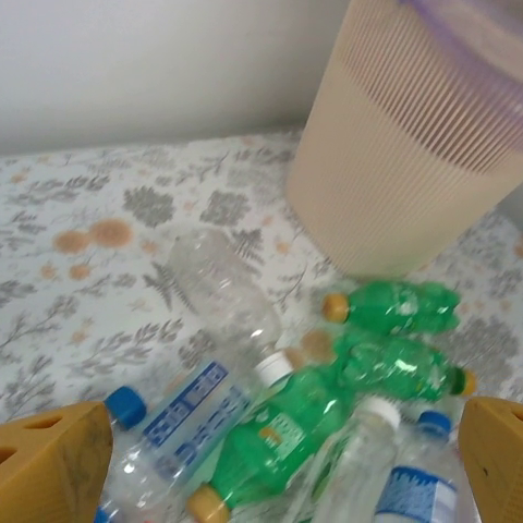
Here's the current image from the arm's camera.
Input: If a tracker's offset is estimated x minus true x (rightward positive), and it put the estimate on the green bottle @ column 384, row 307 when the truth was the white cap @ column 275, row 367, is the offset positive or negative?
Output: positive
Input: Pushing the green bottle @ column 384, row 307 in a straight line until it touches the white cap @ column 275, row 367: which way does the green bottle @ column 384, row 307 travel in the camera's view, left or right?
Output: left
